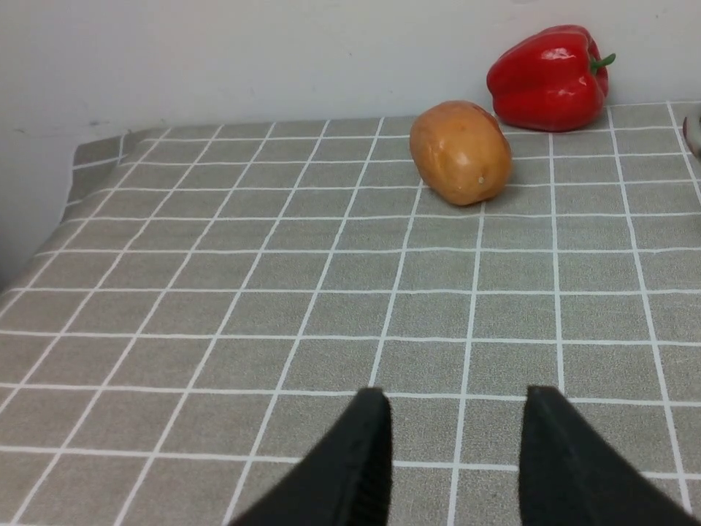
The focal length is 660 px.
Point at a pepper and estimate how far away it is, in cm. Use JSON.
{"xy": [548, 75], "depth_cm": 48.1}
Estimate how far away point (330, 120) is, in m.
0.56
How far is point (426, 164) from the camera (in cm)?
43.0
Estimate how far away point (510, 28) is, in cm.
51.5
